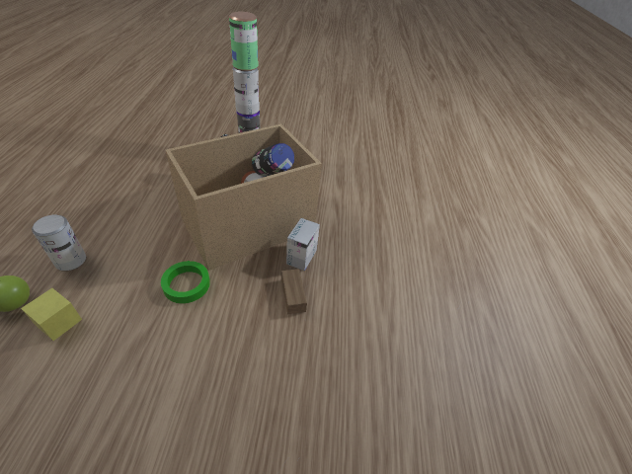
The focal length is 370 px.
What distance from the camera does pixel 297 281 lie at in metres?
0.838

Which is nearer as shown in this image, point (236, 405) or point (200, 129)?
point (236, 405)

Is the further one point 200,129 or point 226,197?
point 200,129

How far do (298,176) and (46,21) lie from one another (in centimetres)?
208.5

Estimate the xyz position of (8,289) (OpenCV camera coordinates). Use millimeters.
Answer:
(-613, 105, 733)

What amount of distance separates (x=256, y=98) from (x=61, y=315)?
70.0 centimetres

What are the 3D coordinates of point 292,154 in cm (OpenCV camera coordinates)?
(-5.5, -19.7, 87.8)

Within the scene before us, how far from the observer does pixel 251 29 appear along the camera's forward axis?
89.1cm

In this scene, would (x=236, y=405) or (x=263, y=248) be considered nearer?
(x=236, y=405)

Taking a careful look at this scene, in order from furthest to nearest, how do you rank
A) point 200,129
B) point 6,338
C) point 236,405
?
point 200,129
point 6,338
point 236,405

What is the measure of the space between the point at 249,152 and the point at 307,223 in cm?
25.4

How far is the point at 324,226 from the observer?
40.36 inches

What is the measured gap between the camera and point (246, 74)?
958 millimetres

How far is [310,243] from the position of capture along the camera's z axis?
869 millimetres

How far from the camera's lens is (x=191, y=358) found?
727mm

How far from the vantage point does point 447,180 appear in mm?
1232

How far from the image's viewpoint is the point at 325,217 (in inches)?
41.40

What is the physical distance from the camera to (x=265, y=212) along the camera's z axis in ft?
2.821

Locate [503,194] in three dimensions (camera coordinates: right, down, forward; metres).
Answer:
(0.612, -0.140, 1.202)

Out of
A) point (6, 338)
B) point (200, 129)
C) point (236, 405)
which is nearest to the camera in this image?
point (236, 405)

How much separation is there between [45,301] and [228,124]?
0.872 meters

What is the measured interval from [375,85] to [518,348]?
4.410 ft

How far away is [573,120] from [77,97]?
207.8cm
